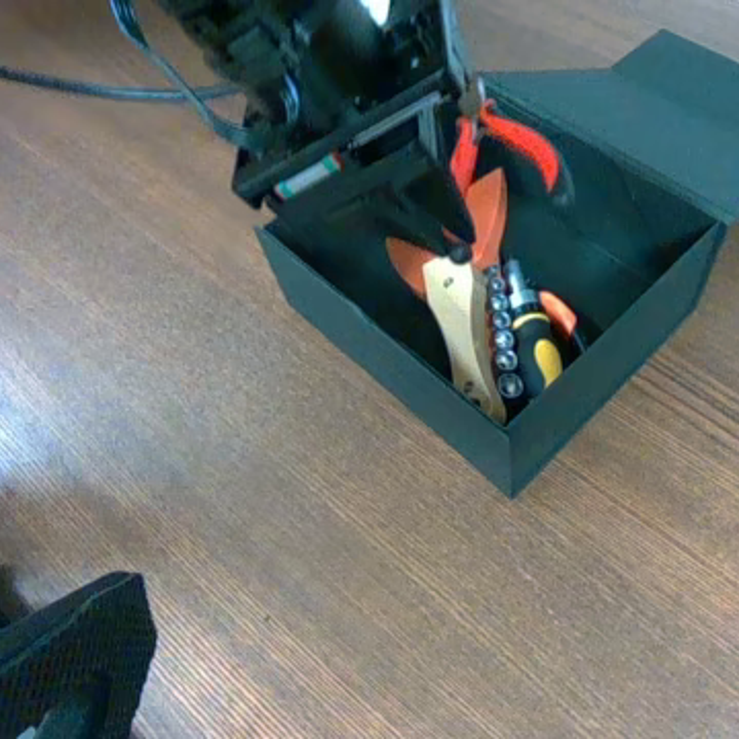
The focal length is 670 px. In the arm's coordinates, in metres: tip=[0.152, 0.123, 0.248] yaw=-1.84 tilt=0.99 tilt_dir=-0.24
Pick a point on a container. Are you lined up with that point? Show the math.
Container: at (397, 370)
Where the gripper would land, going straight down: (493, 730)
Gap right in the image ≈ -0.051 m
Gap up in the image ≈ 0.174 m
Image right, in the arm's axes = (cos(yaw), sin(yaw)) = (cos(-1.84), sin(-1.84)) = (-0.266, -0.964)
Image up, in the arm's axes = (-sin(yaw), cos(yaw)) = (0.964, -0.266)
Move = gap right × image right + gap up × image up = -0.051 × (-0.266, -0.964) + 0.174 × (0.964, -0.266) = (0.181, 0.003) m
Goal = tip + move = (0.152, 0.123) + (0.181, 0.003) = (0.333, 0.126) m
Distance to move = √(0.181² + 0.003²) = 0.181 m
Lined up (within 0.02 m)? 0.181 ≥ 0.02, so no
